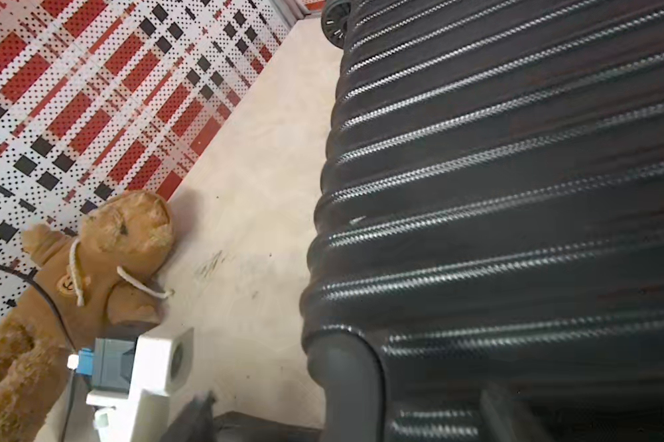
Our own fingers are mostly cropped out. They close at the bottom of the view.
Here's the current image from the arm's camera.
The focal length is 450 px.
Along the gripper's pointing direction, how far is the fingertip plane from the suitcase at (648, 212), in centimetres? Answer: 4.8
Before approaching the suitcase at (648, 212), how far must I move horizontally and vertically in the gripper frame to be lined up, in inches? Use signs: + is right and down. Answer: +3.5, -0.9
